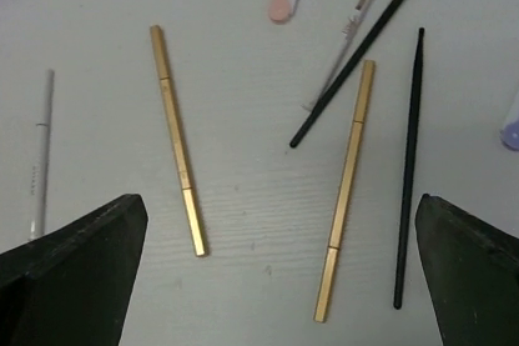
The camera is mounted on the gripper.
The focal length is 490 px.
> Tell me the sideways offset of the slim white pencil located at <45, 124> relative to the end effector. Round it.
left by 15 cm
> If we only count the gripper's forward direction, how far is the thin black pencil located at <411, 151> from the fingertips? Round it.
9 cm
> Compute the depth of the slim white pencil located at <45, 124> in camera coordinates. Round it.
32 cm
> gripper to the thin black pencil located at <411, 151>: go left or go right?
right
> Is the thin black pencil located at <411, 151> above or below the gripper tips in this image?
above
